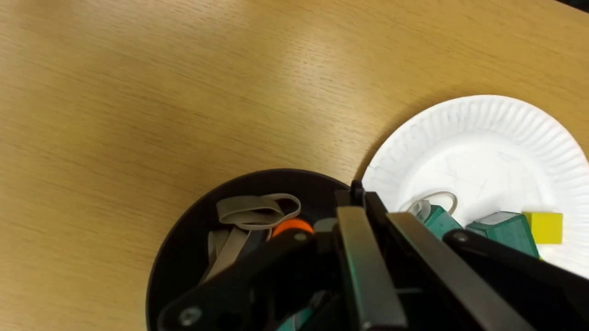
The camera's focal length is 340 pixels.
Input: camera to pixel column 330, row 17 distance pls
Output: That's 289 mm.
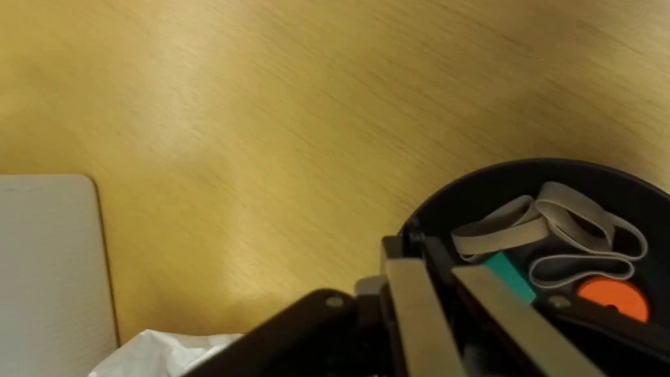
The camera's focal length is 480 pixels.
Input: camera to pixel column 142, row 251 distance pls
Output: That's 435 mm.
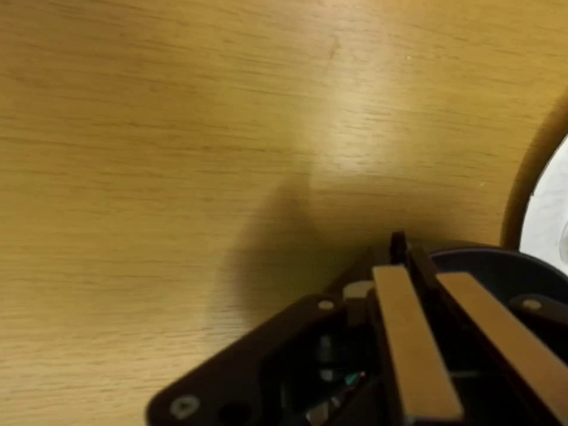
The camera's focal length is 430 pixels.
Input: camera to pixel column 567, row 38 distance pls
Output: That's 220 mm.
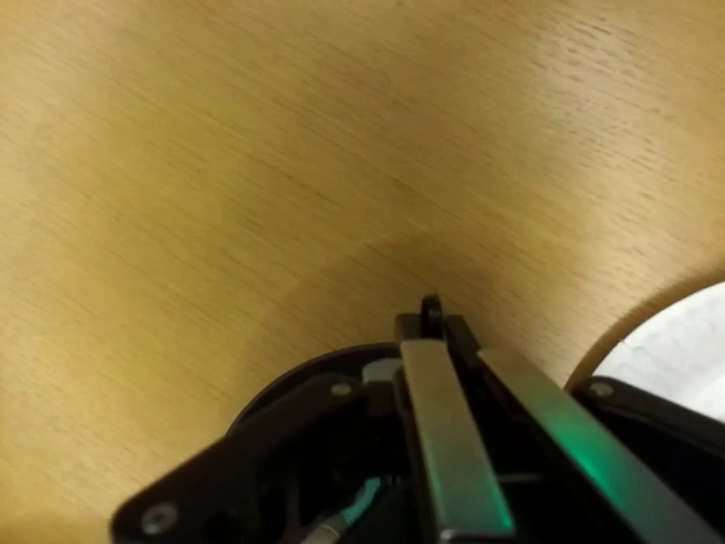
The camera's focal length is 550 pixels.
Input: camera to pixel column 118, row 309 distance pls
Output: That's 308 mm.
